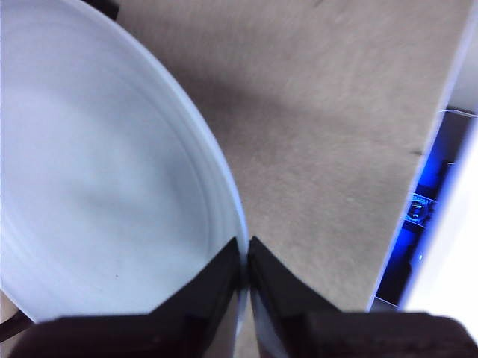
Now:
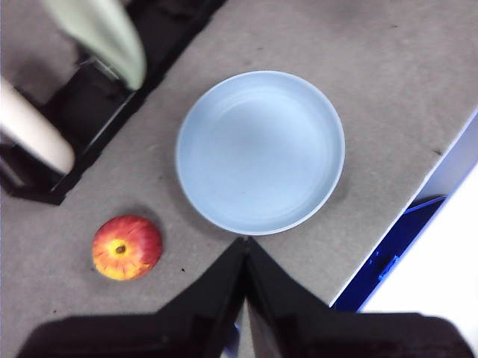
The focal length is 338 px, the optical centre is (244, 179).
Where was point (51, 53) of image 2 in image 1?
out of view
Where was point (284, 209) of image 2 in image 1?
hidden
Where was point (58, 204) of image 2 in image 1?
hidden
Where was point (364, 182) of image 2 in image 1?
[342, 213]
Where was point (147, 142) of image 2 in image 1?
hidden
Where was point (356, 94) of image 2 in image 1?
[300, 107]
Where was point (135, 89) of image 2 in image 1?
hidden
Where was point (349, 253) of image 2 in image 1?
[350, 300]
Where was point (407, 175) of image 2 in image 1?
[389, 192]
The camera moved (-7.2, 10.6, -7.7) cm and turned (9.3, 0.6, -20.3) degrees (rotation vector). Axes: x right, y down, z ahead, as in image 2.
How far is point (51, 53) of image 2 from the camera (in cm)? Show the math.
In image 1: out of view, so can't triangulate
Depth by eye: about 53.0 cm
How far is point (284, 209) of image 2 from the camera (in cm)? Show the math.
In image 1: hidden, so can't triangulate
Depth by eye: about 38.8 cm
